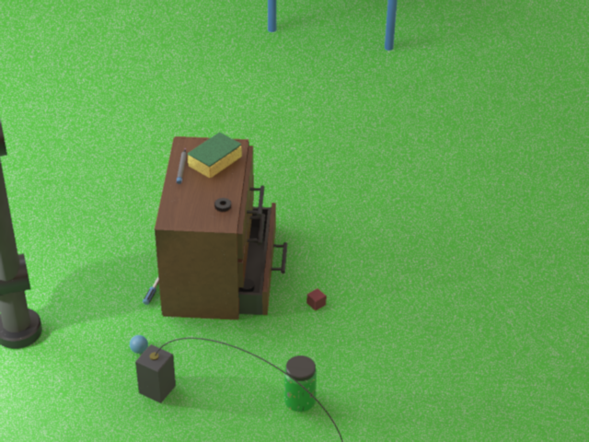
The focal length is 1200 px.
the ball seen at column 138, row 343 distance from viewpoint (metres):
2.75
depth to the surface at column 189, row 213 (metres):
2.72
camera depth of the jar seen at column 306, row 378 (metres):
2.58
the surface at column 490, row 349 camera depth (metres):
2.80
